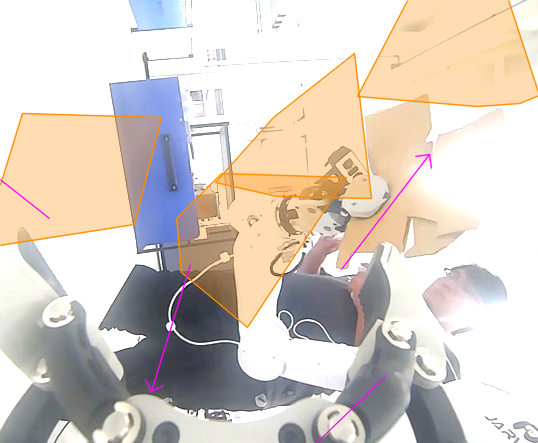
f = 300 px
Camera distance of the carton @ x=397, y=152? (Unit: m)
0.33
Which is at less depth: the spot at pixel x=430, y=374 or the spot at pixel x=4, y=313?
spot at pixel x=4, y=313
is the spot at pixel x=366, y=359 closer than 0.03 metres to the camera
nope
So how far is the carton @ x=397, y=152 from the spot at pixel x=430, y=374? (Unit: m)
0.29
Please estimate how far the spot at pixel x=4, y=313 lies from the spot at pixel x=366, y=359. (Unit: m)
0.10
